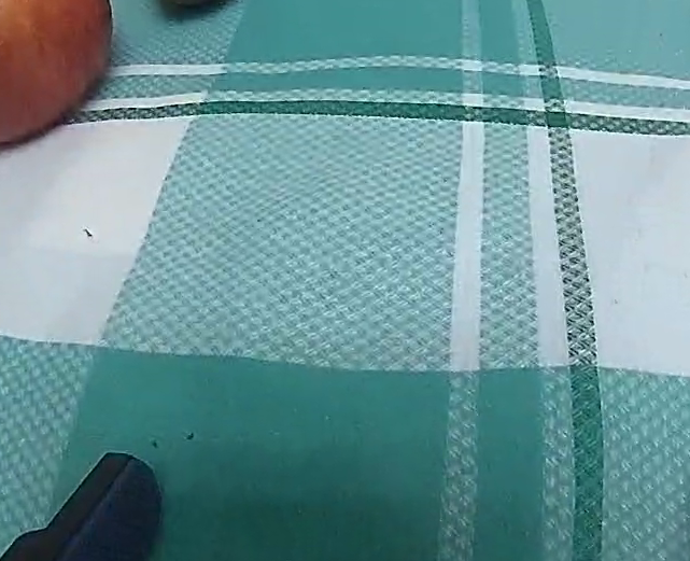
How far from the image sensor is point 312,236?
14.8 centimetres

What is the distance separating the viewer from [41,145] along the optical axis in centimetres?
18.3

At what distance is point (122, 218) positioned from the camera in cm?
16.0

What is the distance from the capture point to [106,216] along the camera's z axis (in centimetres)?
16.0

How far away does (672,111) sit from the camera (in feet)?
0.543

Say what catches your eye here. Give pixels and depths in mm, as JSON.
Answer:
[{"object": "red apple", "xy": [11, 48], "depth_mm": 156}]

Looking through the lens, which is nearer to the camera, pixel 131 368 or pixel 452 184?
pixel 131 368

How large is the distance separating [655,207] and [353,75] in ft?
0.304

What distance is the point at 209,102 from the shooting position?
0.607ft

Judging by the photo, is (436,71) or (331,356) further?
(436,71)

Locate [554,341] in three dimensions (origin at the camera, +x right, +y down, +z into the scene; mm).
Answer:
(41, 12, 125)

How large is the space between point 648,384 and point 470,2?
148mm

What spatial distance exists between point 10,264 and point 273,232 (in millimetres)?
70

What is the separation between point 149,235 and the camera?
0.155 metres

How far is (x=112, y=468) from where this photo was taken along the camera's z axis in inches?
4.06

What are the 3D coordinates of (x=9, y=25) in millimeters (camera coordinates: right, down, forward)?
(-93, -67, 153)

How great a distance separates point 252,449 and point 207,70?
12.6 centimetres

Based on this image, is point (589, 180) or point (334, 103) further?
point (334, 103)
